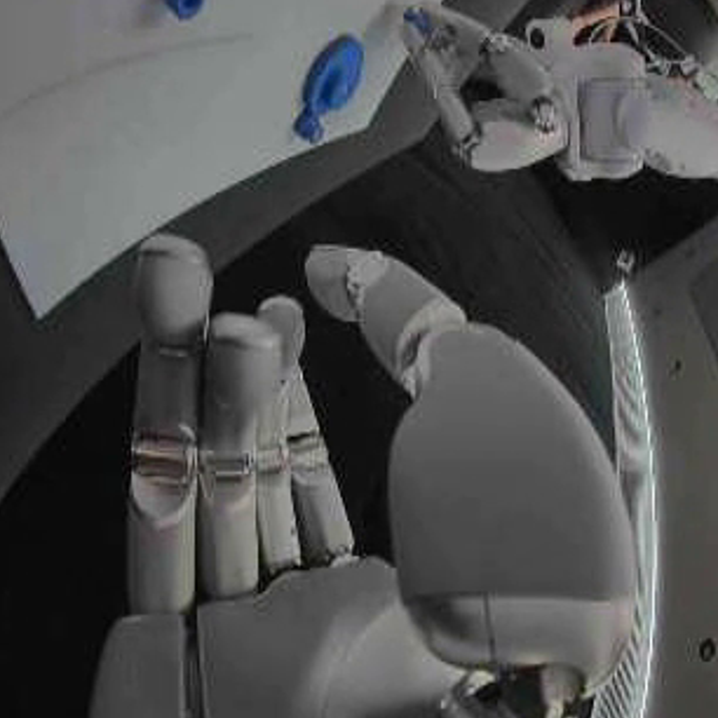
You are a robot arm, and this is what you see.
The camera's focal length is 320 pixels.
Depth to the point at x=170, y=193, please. About 18cm
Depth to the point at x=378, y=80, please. About 32cm
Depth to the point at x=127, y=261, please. About 20cm
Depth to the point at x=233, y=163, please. About 22cm
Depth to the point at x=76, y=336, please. About 19cm
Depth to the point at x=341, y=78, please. About 22cm
